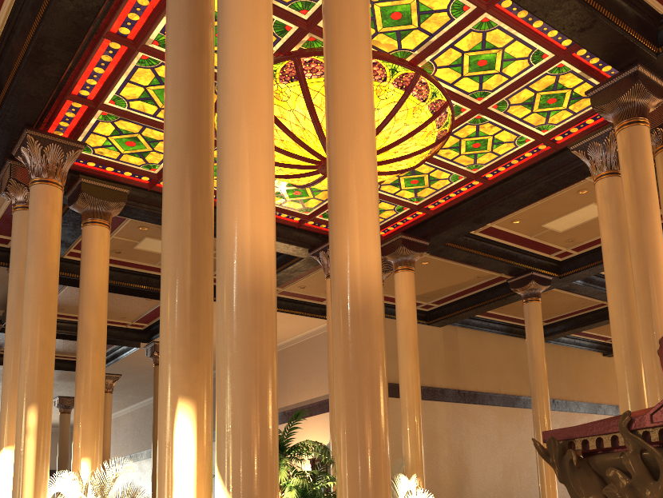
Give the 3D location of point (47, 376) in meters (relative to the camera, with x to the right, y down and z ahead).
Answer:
(-3.12, 1.43, 7.86)

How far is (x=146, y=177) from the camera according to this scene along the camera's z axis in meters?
10.4

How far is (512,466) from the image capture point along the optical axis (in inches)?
679

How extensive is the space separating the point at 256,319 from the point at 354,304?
0.77 metres

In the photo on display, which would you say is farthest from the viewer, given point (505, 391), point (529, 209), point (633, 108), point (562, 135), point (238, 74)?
point (505, 391)

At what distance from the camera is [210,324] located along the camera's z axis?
4772mm

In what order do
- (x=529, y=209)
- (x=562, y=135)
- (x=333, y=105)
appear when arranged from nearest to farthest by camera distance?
(x=333, y=105)
(x=562, y=135)
(x=529, y=209)

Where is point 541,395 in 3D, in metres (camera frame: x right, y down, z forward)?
(4.08, 2.77, 12.84)

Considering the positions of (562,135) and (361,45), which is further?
(562,135)

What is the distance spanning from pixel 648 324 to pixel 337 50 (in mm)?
4190

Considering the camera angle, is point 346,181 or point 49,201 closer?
point 346,181

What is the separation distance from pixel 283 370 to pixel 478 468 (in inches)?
242

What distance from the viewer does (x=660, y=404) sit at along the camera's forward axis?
0.74 m

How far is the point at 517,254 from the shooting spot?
1331 cm

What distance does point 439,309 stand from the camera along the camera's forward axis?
656 inches

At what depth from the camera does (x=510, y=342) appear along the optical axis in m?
18.7

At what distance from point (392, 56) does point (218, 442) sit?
530 centimetres

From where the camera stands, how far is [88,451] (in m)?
8.59

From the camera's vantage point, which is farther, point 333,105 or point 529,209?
point 529,209

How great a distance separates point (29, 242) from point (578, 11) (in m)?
6.30

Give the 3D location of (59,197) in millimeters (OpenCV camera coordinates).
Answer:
(-3172, -551, 8696)

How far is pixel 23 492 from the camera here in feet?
24.0

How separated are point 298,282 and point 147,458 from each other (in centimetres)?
1508
